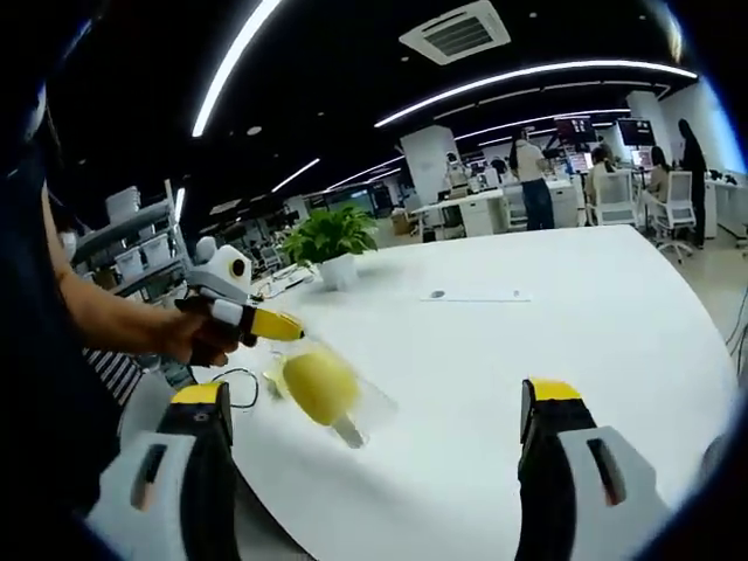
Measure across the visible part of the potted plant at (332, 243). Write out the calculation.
Physical size ≈ 26.3 cm
Edge pixels: (317, 264), (358, 210)
Size in pixels = sqrt((358 - 317)^2 + (264 - 210)^2) = 68 px
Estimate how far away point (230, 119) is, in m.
2.303
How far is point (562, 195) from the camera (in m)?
2.168
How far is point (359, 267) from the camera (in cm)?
120.4
